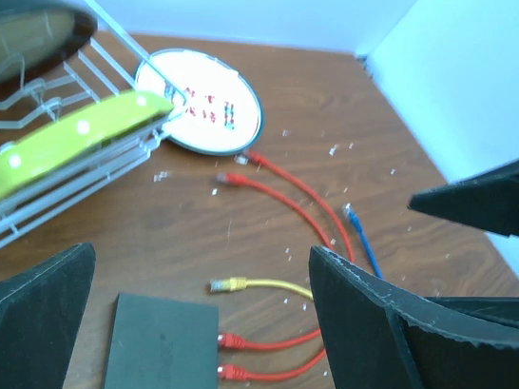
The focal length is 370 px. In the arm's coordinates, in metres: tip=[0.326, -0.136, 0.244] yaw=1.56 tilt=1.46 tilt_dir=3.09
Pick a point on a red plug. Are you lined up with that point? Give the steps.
Red plug: pixel (228, 372)
Going straight down, the gripper lands at: (116, 355)
Offset right in the image ≈ 0.107 m
Offset up in the image ≈ -0.005 m
Image right, in the arm's axes = (cos(yaw), sin(yaw)) = (cos(1.56), sin(1.56)) = (0.011, 1.000)
Image up, in the arm's axes = (-sin(yaw), cos(yaw)) = (-1.000, 0.011)
Move = offset right × image right + offset up × image up = 0.107 × (0.011, 1.000) + (-0.005) × (-1.000, 0.011) = (0.006, 0.107) m
Goal = tip + move = (0.326, -0.136) + (0.006, 0.107) = (0.332, -0.029) m
Distance to move = √(0.006² + 0.107²) = 0.107 m
Lined up (within 0.02 m)? 0.107 ≥ 0.02, so no
